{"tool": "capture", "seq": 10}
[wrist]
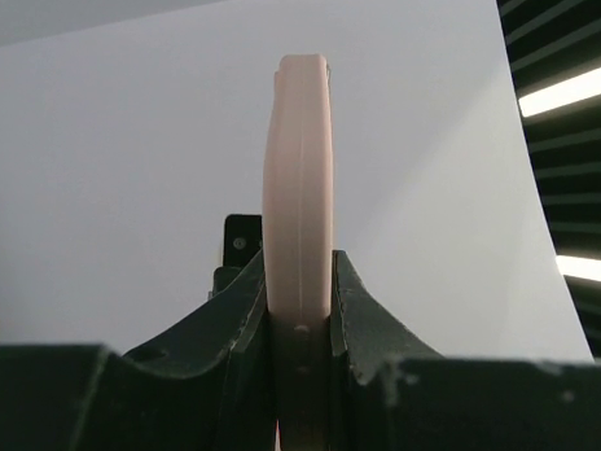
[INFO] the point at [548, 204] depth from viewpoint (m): 2.85
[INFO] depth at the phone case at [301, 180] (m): 0.09
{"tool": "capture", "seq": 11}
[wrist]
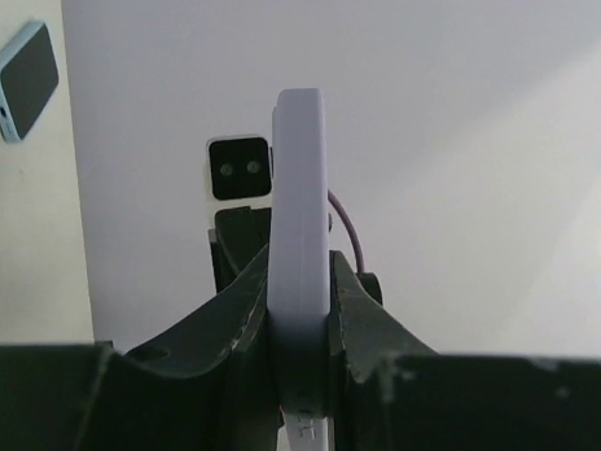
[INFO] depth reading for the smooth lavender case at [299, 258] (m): 0.10
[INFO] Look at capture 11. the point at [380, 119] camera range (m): 0.79
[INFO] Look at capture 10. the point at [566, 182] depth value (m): 2.64
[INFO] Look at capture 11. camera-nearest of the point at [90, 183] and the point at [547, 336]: point at [90, 183]
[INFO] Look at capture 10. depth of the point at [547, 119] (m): 2.70
